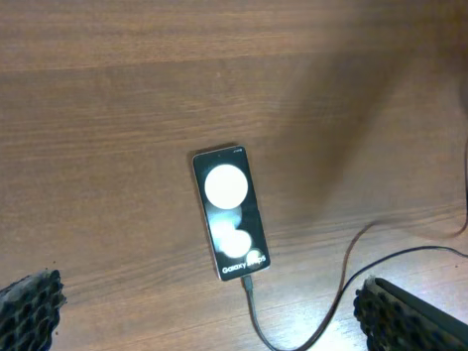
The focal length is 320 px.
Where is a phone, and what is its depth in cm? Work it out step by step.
Pixel: (221, 165)
Edges: (217, 150), (245, 274)
Apparent span = √((245 - 217)² + (274 - 150)²) = 127 px
True span ≈ 16.3 cm
Depth = focal length · true span / apparent span = 320 · 16.3 / 127 = 41.1 cm
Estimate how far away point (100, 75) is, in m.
0.383
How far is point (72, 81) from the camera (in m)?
0.376
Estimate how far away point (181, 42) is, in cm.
40.7
